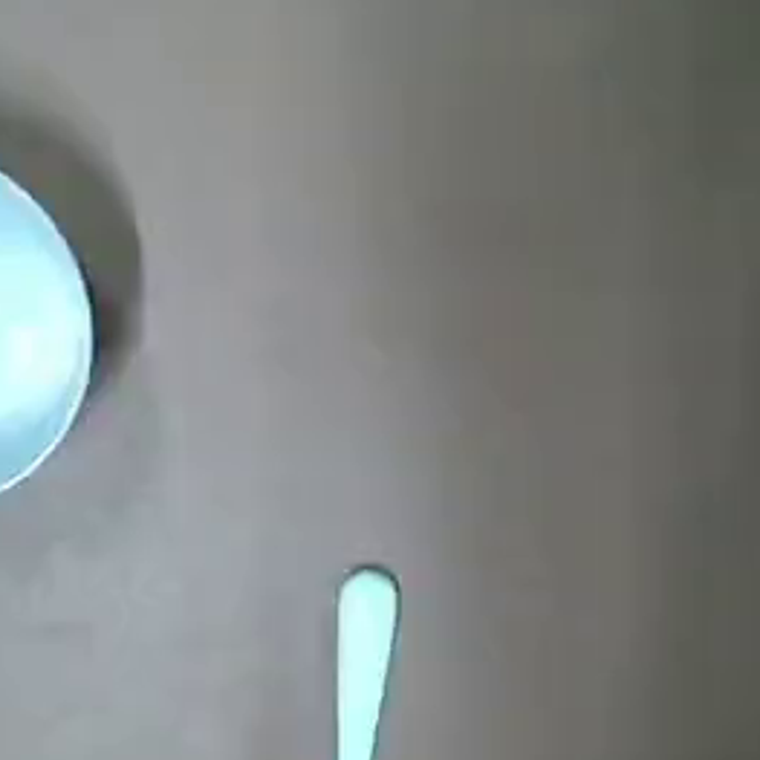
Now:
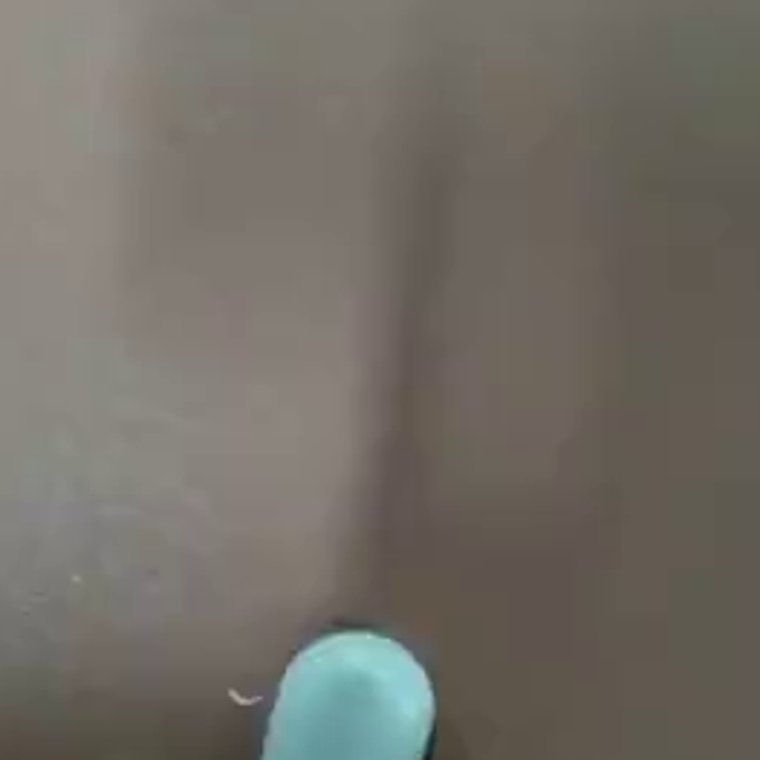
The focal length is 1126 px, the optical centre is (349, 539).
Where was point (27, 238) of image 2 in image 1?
[223, 454]
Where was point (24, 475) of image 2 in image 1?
[237, 535]
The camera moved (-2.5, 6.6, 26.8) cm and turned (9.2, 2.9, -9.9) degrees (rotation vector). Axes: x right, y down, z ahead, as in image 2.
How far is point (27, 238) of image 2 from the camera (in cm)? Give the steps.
Same point in image 1: (223, 454)
Lens distortion: small
Without the rotation = (223, 454) rotated by (-9.2, -2.9, 9.9) degrees = (166, 609)
Disparity in y = 609 − 238 = 371 px
Pixels from centre = 609 − 539 = 70 px
Depth = (focal length × move down − pixels from centre × move ahead) ÷ disparity = (1126 × 6.6 − 70 × 26.8) ÷ 371 = (7431.6 − 1876) ÷ 371 = 5555.6 ÷ 371 = 15.0 cm
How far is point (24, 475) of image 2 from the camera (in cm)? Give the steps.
Same point in image 1: (237, 535)
Lens distortion: small
Without the rotation = (237, 535) rotated by (-9.2, -2.9, 9.9) degrees = (164, 692)
Disparity in y = 692 − 475 = 217 px
Pixels from centre = 692 − 539 = 153 px
Depth = (focal length × move down − pixels from centre × move ahead) ÷ disparity = (1126 × 6.6 − 153 × 26.8) ÷ 217 = (7431.6 − 4100.4) ÷ 217 = 3331.2 ÷ 217 = 15.4 cm
